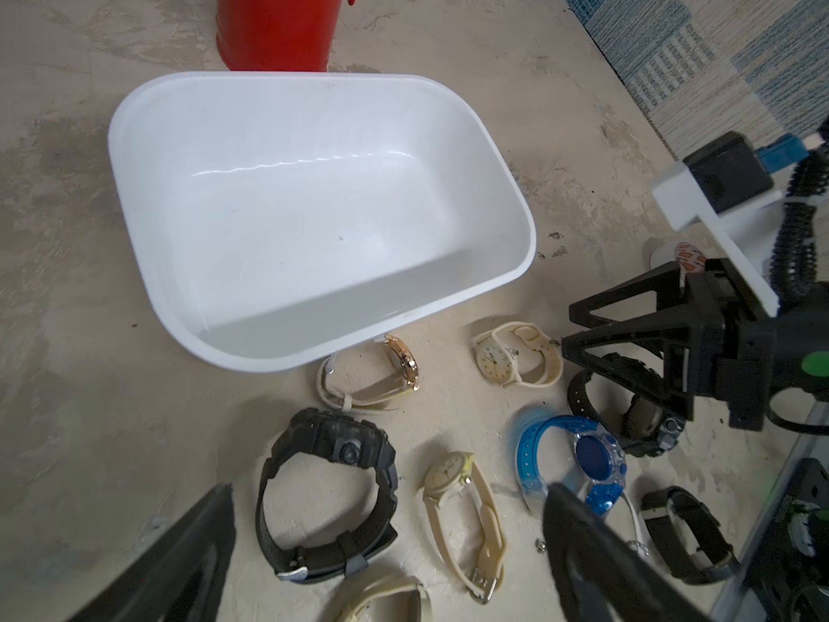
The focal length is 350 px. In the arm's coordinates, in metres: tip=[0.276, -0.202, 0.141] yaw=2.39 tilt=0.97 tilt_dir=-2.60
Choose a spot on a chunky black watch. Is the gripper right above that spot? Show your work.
Chunky black watch: pixel (330, 495)
Spot straight below the gripper: (312, 490)
Error right in the image ≈ 0.011 m
Error up in the image ≈ -0.002 m
Image right, in the arm's axes = (cos(yaw), sin(yaw)) = (cos(2.39), sin(2.39)) = (-0.731, 0.683)
Image up, in the arm's axes = (-sin(yaw), cos(yaw)) = (-0.683, -0.731)
Move = error right * image right + error up * image up = 0.011 * (-0.731, 0.683) + (-0.002) * (-0.683, -0.731) = (-0.007, 0.009) m
Goal = tip + move = (0.276, -0.202) + (-0.007, 0.009) = (0.269, -0.193) m
Distance to move = sqrt((-0.007)^2 + 0.009^2) = 0.011 m
Lined up (within 0.02 m)? 0.011 < 0.02, so yes
